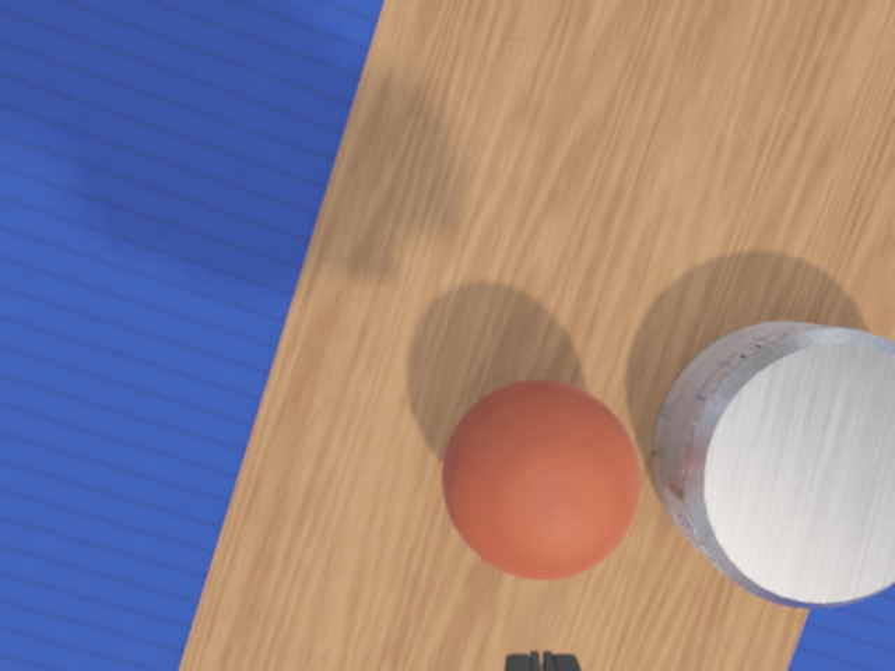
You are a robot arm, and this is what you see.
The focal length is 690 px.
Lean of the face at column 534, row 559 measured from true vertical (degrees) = 55
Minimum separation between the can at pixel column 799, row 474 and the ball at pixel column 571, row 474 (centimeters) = 1.4
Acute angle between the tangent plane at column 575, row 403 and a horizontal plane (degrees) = 64
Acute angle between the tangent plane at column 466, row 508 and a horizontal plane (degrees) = 56
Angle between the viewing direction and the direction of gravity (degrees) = 7
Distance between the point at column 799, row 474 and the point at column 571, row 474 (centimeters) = 7.5
